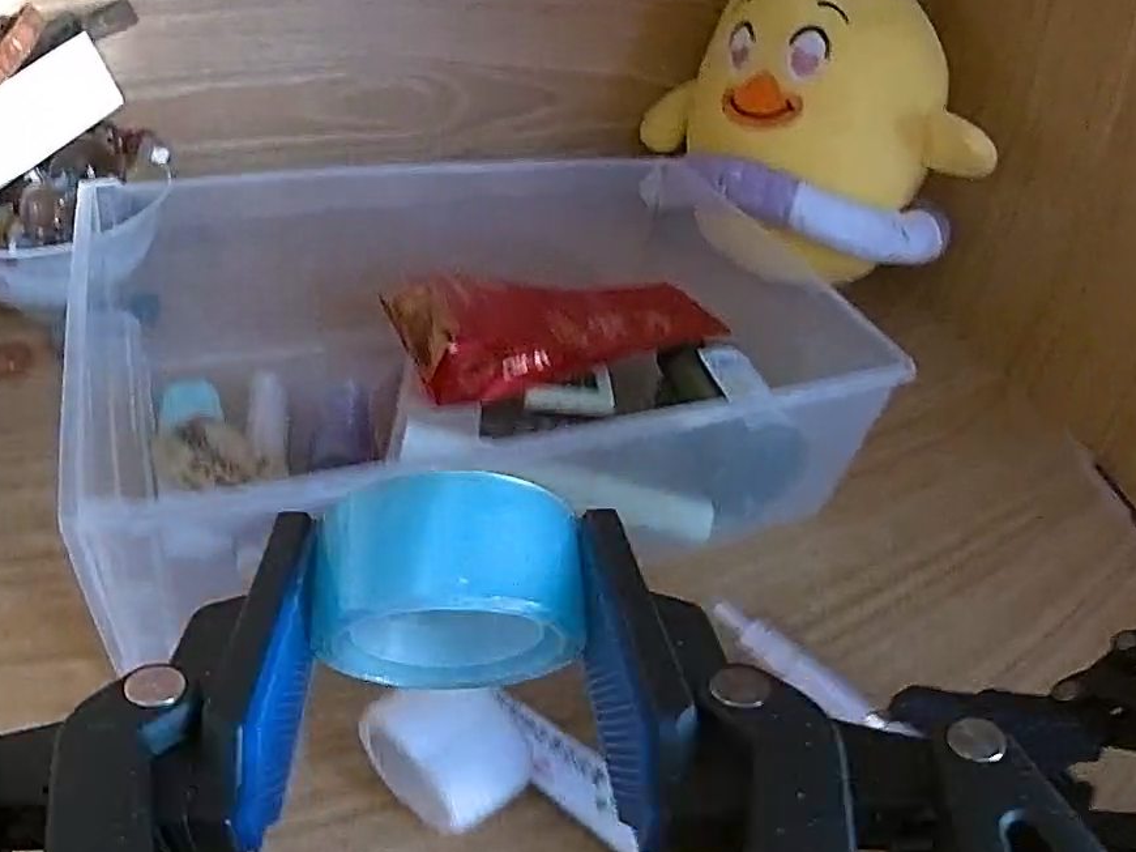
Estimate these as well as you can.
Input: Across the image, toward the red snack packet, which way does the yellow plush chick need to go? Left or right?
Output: left
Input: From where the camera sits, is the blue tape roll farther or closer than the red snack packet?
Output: closer
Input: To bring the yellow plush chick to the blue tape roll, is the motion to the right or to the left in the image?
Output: left
